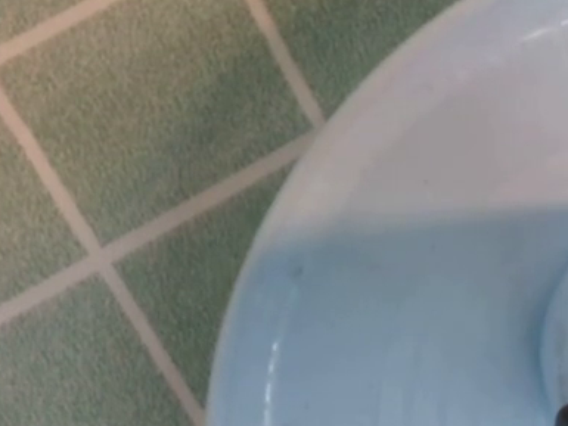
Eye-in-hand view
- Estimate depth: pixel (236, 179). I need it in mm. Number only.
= 178
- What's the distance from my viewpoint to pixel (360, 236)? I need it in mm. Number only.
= 172
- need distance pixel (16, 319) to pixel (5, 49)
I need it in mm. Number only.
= 51
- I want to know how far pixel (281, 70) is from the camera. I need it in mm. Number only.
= 177
